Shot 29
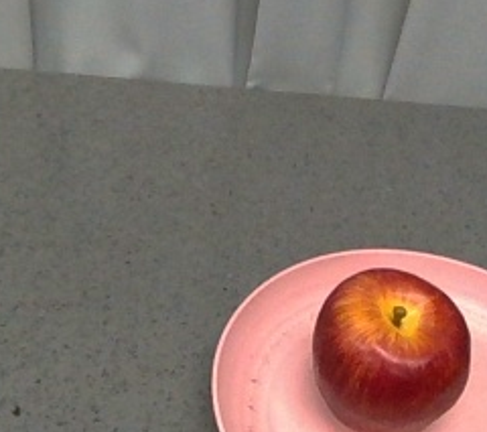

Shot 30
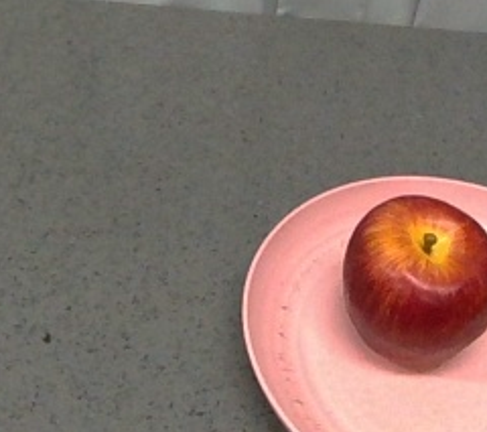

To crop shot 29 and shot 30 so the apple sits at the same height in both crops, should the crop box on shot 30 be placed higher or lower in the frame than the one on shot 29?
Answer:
Higher.
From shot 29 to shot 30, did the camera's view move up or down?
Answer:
Down.
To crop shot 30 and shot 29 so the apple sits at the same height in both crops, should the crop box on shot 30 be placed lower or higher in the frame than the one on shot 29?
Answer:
Higher.
